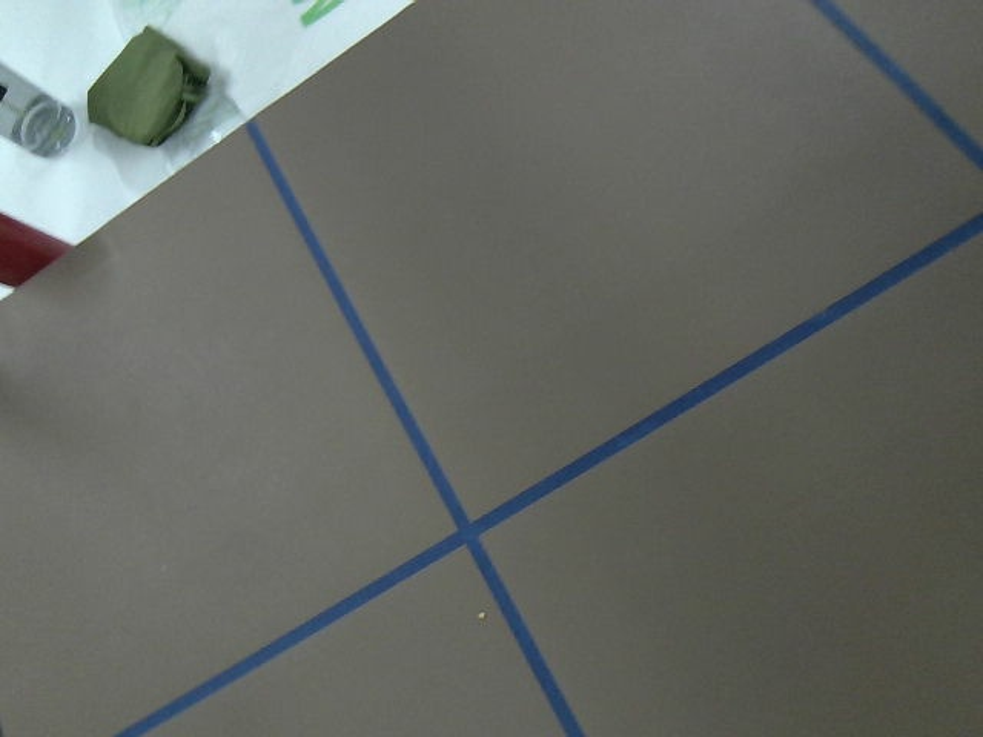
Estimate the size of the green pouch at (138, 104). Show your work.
Real size ~ 11.2 cm
Opposite edges: (114, 134), (183, 50)
Apparent size = sqrt((183 - 114)**2 + (134 - 50)**2) = 109 px
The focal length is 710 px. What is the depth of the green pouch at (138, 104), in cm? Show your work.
Distance from the camera = focal length * real size / apparent size = 710 * 11.2 / 109 = 73.0 cm
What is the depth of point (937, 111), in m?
0.447
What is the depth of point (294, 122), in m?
0.591
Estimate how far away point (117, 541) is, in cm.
54.5
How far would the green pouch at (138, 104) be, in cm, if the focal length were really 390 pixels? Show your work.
Distance from the camera = focal length * real size / apparent size = 390 * 11.2 / 109 = 40.1 cm
